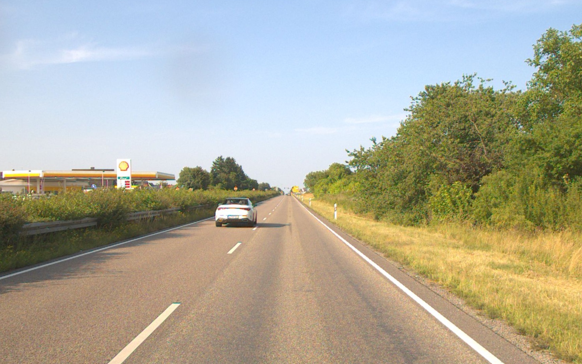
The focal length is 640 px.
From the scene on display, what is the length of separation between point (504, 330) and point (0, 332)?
583cm

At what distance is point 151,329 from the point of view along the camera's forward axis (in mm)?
7396

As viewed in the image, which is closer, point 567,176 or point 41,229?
point 41,229

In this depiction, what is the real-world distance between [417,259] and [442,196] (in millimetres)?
17481

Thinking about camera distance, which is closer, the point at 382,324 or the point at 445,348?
the point at 445,348

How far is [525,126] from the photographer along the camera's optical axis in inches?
1477

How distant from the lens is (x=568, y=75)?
113 ft

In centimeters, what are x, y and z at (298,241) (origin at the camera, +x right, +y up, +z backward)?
(26, -193, -2182)

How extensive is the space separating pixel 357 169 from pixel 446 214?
17.0 meters

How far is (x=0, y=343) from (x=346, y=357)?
11.7 ft

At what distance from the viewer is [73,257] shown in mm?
15646

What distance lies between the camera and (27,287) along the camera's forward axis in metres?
10.7

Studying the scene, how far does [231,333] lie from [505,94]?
43013 mm

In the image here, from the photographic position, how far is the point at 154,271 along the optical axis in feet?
42.7

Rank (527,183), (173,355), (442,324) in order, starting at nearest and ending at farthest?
(173,355)
(442,324)
(527,183)

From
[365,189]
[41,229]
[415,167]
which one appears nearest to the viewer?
[41,229]

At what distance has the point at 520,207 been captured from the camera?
26.1 m

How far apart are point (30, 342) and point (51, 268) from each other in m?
7.04

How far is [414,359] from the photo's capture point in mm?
6230

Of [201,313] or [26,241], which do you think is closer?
[201,313]

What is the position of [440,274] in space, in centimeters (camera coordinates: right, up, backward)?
(292, -172, -1249)

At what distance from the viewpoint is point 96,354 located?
6.17m

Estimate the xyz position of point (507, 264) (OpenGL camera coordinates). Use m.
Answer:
(5.41, -1.96, -15.89)
